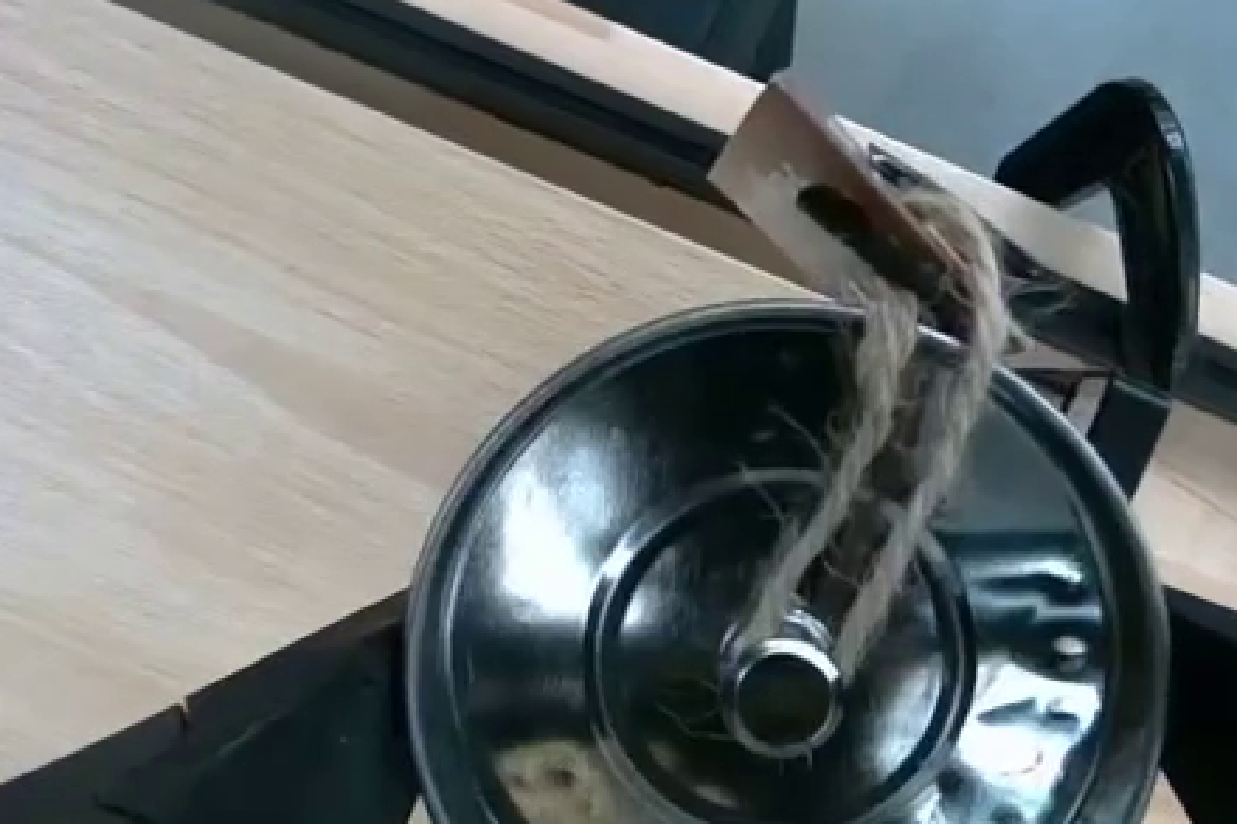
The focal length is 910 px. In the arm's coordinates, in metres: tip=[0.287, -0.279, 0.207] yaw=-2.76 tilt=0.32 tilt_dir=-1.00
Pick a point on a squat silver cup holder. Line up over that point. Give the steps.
Squat silver cup holder: pixel (782, 656)
Where the gripper would land: (809, 621)
Error right in the picture ≈ -0.003 m
Error up in the picture ≈ 0.001 m
Picture right, in the arm's axes = (cos(yaw), sin(yaw)) = (cos(-2.76), sin(-2.76)) = (-0.928, -0.372)
Picture up, in the arm's axes = (-sin(yaw), cos(yaw)) = (0.372, -0.928)
Move = error right * picture right + error up * picture up = -0.003 * (-0.928, -0.372) + 0.001 * (0.372, -0.928) = (0.003, 0.000) m
Target = tip + move = (0.287, -0.279) + (0.003, 0.000) = (0.290, -0.279) m
Length of the move = sqrt(0.003^2 + 0.000^2) = 0.003 m
Already lined up (within 0.02 m)? 0.003 < 0.02, so yes
